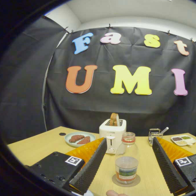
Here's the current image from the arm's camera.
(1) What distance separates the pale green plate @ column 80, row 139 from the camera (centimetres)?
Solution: 53.5 cm from the camera.
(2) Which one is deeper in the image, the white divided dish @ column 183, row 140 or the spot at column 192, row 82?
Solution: the spot at column 192, row 82
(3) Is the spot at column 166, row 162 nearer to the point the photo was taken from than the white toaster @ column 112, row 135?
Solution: yep
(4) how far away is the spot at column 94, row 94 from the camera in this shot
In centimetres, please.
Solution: The camera is 80.7 cm from the spot at column 94, row 94.
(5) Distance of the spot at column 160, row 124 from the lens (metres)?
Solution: Roughly 0.615 m from the viewpoint.
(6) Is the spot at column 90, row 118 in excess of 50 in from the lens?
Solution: nope
